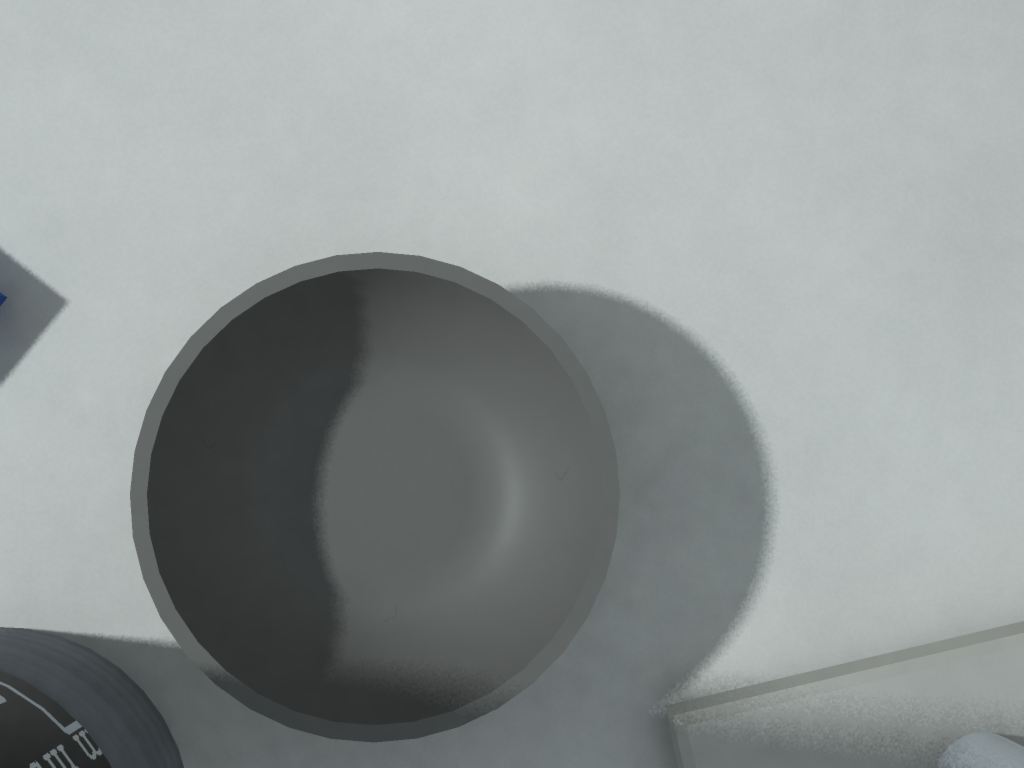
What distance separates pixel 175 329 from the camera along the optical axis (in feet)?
0.881

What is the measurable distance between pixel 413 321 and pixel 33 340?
0.078m

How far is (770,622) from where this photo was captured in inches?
10.54

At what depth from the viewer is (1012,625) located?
26.5 cm

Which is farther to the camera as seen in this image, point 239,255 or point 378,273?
point 239,255

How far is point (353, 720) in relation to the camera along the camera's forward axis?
237 mm

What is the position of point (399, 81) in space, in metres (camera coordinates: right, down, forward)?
(-0.023, -0.062, 0.273)

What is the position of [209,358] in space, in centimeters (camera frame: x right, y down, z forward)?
(-5.5, -0.5, 24.4)

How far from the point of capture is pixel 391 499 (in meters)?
0.263

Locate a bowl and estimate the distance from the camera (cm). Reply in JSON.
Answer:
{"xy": [374, 497], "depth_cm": 26.3}

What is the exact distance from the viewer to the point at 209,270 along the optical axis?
0.270 meters

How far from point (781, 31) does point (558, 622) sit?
13.0 centimetres

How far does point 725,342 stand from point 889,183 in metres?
0.047

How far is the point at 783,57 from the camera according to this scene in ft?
0.905

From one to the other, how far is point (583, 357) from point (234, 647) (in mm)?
88

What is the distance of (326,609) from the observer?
0.260 meters
